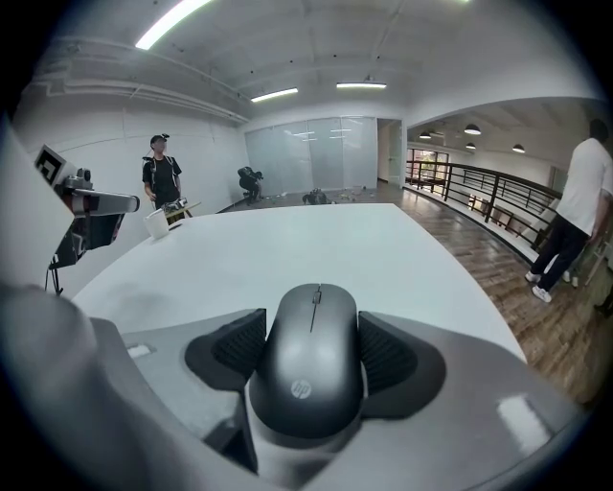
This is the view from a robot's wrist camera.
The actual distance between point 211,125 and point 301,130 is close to two hundred fifty-three centimetres.
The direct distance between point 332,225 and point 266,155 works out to five hundred three centimetres.
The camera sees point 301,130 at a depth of three hundred seventy centimetres.
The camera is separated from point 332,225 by twenty-nine centimetres.
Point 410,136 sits three hundred ninety-six centimetres from the camera.
